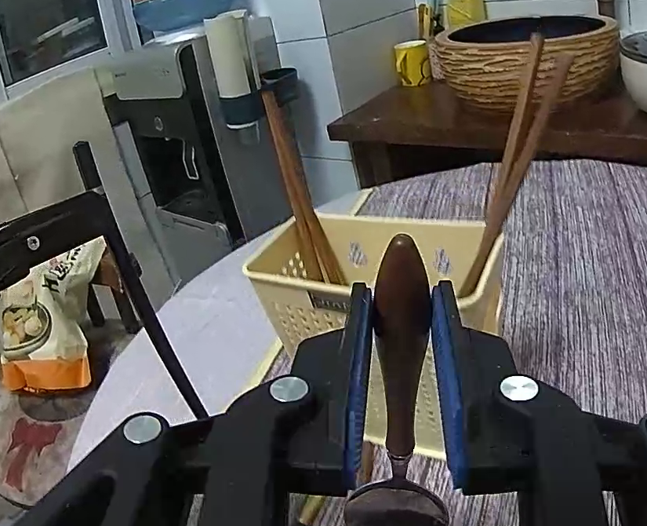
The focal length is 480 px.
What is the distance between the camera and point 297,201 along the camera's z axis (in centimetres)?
31.5

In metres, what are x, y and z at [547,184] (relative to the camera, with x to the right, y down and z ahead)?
(0.288, -0.096, 0.572)

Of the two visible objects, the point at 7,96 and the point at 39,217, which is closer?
the point at 39,217

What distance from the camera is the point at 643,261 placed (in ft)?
1.310

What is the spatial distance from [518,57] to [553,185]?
28.4 centimetres

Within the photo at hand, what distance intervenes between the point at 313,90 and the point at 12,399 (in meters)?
0.898

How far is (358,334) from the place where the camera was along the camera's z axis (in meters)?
0.098

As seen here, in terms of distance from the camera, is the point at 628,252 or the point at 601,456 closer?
the point at 601,456

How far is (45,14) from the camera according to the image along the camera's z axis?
966mm

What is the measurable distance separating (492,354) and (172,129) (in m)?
1.051

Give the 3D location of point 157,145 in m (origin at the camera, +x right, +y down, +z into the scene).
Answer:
(-0.416, -0.270, 1.118)

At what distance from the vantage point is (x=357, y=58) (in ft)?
3.445

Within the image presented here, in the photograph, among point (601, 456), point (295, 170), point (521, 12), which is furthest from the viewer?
point (521, 12)

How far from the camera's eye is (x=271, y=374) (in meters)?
0.426

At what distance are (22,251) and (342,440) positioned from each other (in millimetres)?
131

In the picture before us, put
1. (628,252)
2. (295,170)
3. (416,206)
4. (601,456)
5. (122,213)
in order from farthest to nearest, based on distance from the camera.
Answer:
1. (122,213)
2. (416,206)
3. (628,252)
4. (295,170)
5. (601,456)

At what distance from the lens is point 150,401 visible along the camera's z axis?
429 millimetres

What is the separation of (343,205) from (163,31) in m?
0.679

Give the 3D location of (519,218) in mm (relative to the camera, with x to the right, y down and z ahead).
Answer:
(225, -47, 523)

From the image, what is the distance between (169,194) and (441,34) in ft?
2.546

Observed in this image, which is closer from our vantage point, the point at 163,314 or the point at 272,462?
the point at 272,462

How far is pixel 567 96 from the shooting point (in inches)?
29.01

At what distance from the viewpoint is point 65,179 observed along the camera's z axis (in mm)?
1064
